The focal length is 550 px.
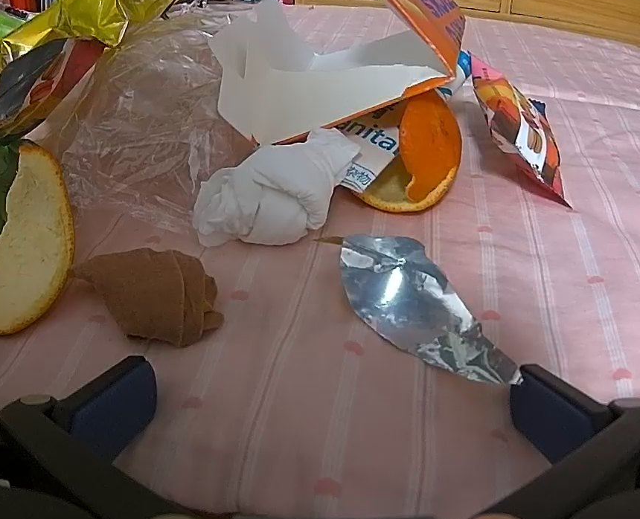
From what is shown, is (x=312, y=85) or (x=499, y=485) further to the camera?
(x=312, y=85)

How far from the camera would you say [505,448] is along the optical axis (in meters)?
0.136

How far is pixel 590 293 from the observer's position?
0.611ft

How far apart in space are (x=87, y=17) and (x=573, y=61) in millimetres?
405

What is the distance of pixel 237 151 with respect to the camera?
21.8 cm

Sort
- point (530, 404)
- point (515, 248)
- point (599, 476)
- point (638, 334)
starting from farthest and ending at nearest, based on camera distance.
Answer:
1. point (515, 248)
2. point (638, 334)
3. point (530, 404)
4. point (599, 476)

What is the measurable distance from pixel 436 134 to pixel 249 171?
0.245 feet

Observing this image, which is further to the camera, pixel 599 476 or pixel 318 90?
pixel 318 90

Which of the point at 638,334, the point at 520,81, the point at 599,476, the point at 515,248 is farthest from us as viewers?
the point at 520,81

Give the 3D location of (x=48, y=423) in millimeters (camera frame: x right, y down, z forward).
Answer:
(-44, 27, 80)

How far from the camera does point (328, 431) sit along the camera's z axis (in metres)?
0.143

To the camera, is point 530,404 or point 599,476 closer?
point 599,476

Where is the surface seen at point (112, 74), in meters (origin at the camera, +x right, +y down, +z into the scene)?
(-0.094, -0.082, 0.228)

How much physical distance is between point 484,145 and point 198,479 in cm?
22.2

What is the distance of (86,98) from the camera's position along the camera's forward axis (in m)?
0.227

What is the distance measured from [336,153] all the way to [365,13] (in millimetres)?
417

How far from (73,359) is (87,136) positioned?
0.351 feet

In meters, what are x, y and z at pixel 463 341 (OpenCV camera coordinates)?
(0.043, 0.025, 0.162)

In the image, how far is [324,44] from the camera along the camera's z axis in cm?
44.3

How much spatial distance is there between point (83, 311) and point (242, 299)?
5.6cm

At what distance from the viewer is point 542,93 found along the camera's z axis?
1.192 feet

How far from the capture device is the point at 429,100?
8.21 inches

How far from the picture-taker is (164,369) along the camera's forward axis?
0.160 meters
